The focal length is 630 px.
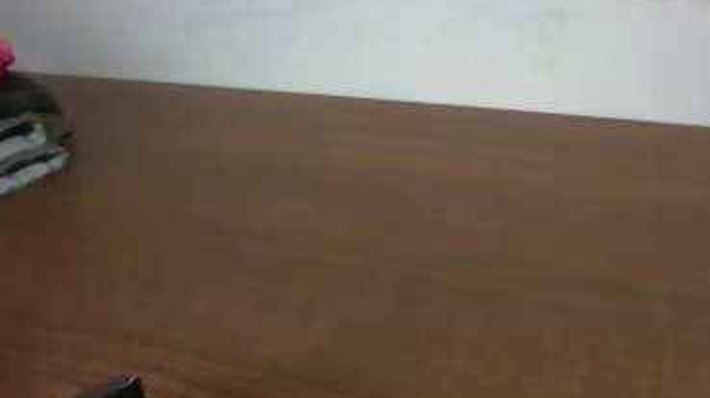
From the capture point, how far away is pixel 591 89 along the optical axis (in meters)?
0.574

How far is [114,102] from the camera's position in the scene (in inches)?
28.19

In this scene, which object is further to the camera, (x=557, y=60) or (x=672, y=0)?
(x=557, y=60)

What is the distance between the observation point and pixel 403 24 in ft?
2.018

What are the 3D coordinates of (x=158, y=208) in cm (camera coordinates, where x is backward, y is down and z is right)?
(-50.9, 0.7, -14.9)

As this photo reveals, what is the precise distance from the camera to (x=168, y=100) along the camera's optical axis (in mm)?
710

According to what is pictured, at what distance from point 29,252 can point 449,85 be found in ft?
1.281

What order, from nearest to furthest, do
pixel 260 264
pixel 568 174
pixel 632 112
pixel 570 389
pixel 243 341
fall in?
pixel 570 389
pixel 243 341
pixel 260 264
pixel 568 174
pixel 632 112

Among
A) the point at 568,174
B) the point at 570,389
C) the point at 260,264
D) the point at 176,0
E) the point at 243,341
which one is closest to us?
the point at 570,389

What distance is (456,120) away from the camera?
604 millimetres

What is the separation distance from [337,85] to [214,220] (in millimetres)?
253

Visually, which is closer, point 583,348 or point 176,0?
point 583,348

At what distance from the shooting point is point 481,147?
0.550 m

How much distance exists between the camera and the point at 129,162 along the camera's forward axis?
0.586m

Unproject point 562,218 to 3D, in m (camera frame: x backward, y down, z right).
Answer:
(-0.443, 0.014, 0.153)

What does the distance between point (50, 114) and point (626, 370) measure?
0.530 m

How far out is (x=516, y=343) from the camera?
34.1cm

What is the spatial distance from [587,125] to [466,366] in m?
0.332

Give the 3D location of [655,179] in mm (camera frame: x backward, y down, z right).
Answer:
(-477, -15, 243)

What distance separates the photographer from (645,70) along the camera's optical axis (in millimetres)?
545

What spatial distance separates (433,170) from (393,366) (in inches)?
8.77

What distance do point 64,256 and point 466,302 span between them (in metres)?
0.281

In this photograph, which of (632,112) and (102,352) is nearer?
(102,352)
